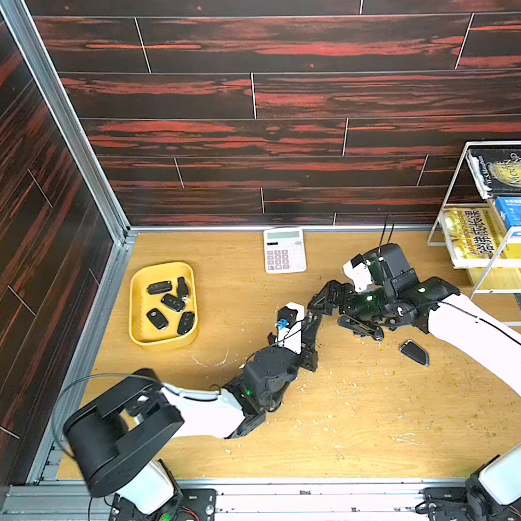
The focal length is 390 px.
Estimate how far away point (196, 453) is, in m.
0.829
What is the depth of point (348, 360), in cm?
96.1
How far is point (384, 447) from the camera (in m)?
0.832
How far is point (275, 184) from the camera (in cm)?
112.3
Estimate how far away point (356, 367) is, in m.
0.945
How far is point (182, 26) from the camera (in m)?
0.799
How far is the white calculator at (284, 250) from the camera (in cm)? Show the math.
Endpoints: (265, 251), (304, 249)
Physical span ≈ 11.5 cm
Span in pixels = √((304 − 265)² + (251 − 249)²) = 39 px
Distance = focal length × physical span ÷ span in pixels = 390 × 11.5 ÷ 39 = 115.0 cm
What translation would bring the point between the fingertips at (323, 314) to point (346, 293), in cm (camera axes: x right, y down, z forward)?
3.4, -5.0, -9.2
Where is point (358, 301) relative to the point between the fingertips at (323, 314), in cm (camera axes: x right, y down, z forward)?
5.6, -3.6, -9.8
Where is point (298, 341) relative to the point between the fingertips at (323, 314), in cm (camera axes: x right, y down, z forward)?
-5.5, 3.9, -9.8
